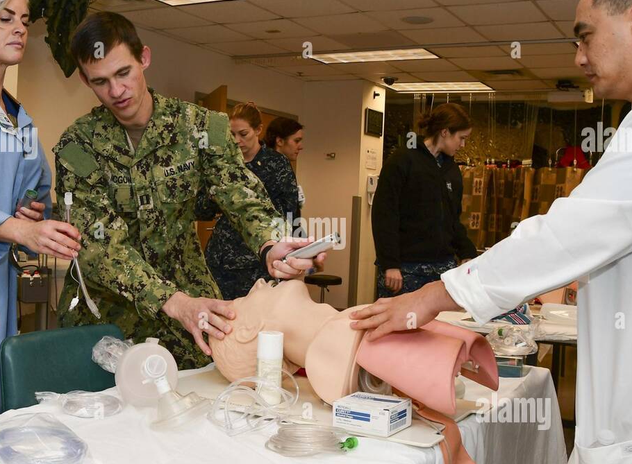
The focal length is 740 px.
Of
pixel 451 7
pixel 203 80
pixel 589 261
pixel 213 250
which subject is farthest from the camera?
pixel 203 80

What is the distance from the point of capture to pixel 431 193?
458 cm

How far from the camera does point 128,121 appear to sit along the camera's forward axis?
7.51 ft

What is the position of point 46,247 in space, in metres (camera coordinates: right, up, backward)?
(-0.67, -0.04, -1.83)

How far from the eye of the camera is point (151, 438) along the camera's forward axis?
1.49 meters

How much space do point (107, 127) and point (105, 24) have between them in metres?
0.32

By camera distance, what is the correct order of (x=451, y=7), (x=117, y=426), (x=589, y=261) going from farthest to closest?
1. (x=451, y=7)
2. (x=117, y=426)
3. (x=589, y=261)

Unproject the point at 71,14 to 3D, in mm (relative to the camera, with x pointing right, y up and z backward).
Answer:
(-1483, 1323, -4557)

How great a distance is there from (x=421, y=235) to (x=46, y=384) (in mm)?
2972

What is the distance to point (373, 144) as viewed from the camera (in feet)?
33.9

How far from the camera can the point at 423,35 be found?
7.22 m

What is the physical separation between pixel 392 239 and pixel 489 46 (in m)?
3.86

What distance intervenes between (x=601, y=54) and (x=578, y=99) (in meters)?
9.16

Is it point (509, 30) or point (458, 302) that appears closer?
point (458, 302)

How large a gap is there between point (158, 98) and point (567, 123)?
29.6ft

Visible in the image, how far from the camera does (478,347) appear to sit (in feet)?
5.57

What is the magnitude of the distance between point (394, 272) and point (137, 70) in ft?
8.42

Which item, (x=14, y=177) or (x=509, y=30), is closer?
(x=14, y=177)

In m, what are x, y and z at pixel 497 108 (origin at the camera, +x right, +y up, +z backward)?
(2.58, 1.75, -10.68)

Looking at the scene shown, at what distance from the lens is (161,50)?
293 inches

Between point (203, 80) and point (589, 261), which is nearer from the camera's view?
point (589, 261)

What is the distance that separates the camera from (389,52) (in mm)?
8154

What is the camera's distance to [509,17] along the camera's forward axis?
21.4 ft
